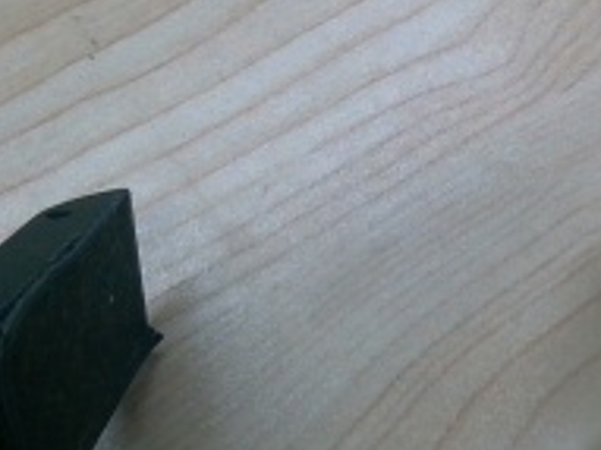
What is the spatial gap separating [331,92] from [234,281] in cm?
3.8

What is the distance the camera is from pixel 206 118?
0.120 m

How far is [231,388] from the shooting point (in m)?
0.099

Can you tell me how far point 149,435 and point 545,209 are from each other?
70mm

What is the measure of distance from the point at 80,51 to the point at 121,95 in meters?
0.013

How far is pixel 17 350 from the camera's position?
6.6 centimetres

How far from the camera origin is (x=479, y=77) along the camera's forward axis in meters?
0.120

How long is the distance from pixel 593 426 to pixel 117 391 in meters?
0.064

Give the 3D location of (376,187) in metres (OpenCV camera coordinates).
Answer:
(0.013, -0.006, 0.112)

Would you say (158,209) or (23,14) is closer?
(158,209)

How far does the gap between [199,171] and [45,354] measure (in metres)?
0.051

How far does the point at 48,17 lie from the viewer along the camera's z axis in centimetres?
13.3

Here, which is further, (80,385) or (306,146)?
(306,146)

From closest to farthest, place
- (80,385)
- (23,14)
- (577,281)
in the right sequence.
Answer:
(80,385) → (577,281) → (23,14)

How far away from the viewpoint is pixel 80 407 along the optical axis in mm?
76

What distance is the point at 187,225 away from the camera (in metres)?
0.111

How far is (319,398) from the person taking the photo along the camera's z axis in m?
0.097

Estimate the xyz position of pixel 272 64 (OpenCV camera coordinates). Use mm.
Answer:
(-5, -28, 125)

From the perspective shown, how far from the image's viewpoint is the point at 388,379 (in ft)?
0.320

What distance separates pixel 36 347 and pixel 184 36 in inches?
3.00

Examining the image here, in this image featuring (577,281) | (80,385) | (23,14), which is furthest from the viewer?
(23,14)

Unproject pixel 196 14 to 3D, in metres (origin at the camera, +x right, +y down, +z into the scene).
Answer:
(-0.019, -0.039, 0.131)

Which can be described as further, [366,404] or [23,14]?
[23,14]
